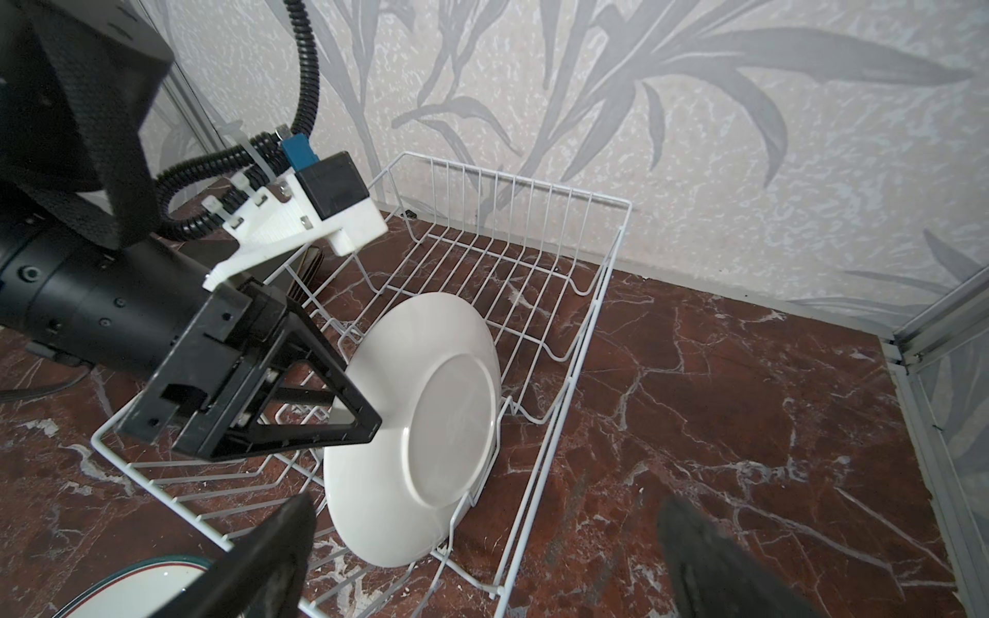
Query: you're the gripper. is the round white plate at (424, 372) less than 3 inches from your fingertips?
Result: no
